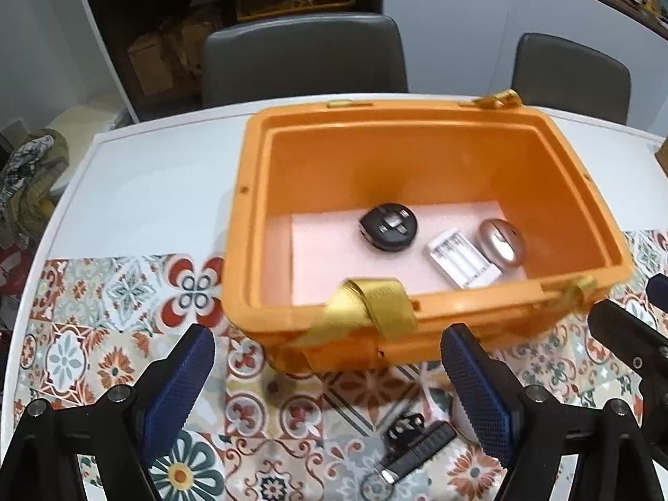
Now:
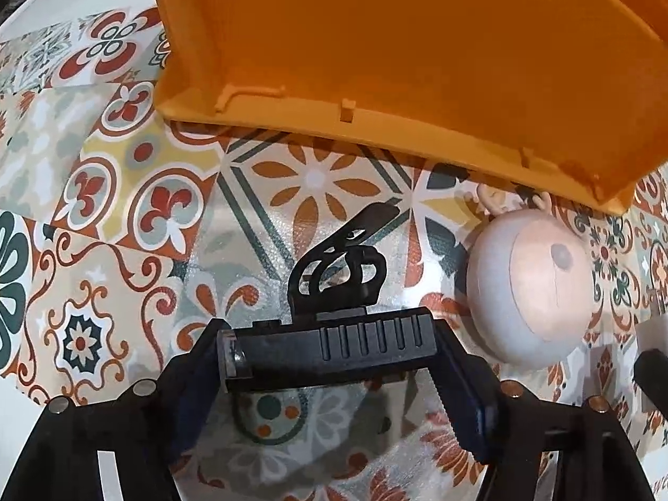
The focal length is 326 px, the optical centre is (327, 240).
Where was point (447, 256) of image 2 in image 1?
[442, 402]
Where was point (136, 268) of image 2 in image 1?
[296, 448]
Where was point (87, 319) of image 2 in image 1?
[273, 477]
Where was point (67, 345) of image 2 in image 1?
[264, 492]
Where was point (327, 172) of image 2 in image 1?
[377, 380]
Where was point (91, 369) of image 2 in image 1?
[282, 499]
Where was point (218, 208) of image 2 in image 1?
[328, 411]
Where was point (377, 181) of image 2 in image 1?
[401, 377]
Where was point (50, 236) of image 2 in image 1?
[228, 441]
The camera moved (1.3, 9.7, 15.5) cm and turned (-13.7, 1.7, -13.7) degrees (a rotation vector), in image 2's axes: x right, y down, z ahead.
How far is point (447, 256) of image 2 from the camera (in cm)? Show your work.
Same point in image 1: (442, 402)
Lens distortion: too large to triangulate
Depth ≈ 14.1 cm
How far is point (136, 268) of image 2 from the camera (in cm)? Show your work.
Same point in image 1: (296, 448)
Lens distortion: too large to triangulate
Depth ≈ 12.7 cm
